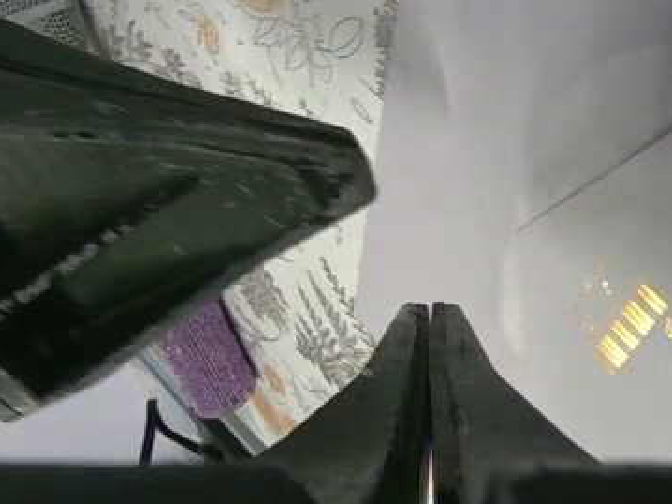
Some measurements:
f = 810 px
As for pixel (388, 371) and pixel (579, 433), the farther away is pixel (579, 433).
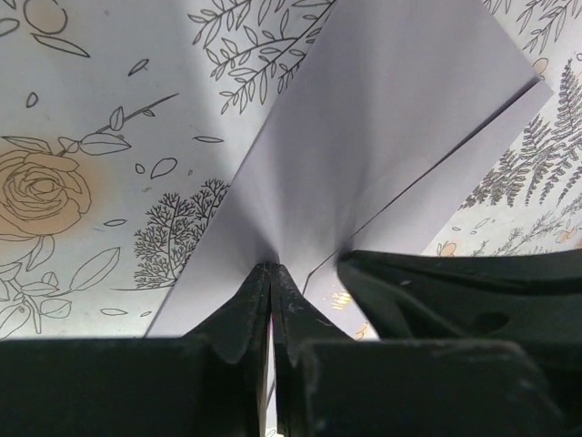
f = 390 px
As for pixel (499, 168) and pixel (556, 347), the farther away is pixel (499, 168).
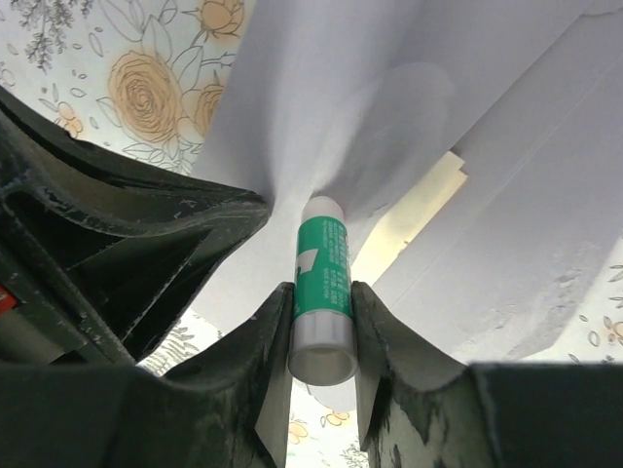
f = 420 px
As for pixel (224, 112) and pixel (507, 160), the farther away is pixel (224, 112).
